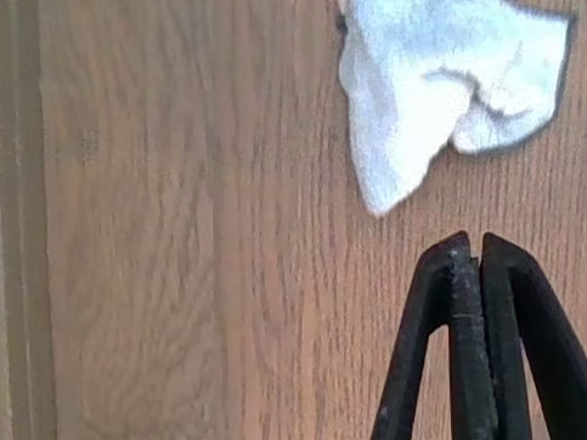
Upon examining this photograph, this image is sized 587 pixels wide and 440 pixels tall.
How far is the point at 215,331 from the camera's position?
57.6 centimetres

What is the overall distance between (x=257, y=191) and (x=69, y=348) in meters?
0.18

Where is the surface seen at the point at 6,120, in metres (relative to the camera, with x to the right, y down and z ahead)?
(-0.177, -0.060, 0.535)

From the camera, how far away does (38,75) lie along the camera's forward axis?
0.57 metres

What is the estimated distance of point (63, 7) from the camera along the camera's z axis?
1.871ft

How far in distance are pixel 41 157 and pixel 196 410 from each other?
20.4 cm

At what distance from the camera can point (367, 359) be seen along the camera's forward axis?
565 mm

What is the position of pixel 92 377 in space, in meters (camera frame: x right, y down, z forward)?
(-0.143, 0.115, 0.588)

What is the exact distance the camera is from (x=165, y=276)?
0.58 m

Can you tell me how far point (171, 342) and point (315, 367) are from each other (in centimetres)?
10.4

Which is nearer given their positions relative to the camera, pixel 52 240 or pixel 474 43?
pixel 474 43

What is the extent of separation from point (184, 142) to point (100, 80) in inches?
2.68

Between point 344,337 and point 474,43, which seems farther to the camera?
point 344,337

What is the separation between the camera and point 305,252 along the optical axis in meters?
0.56

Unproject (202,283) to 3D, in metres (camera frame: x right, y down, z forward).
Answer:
(-0.063, 0.046, 0.575)

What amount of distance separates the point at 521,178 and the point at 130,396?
320 millimetres

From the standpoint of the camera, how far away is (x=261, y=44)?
55.7cm

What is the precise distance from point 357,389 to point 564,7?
299 mm

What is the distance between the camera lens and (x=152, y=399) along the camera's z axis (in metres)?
0.58

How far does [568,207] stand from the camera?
1.762ft
